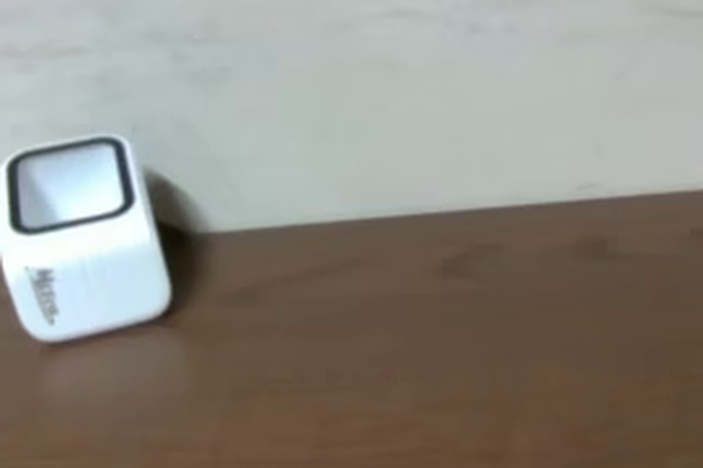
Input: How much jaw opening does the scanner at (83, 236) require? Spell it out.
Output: Nine centimetres
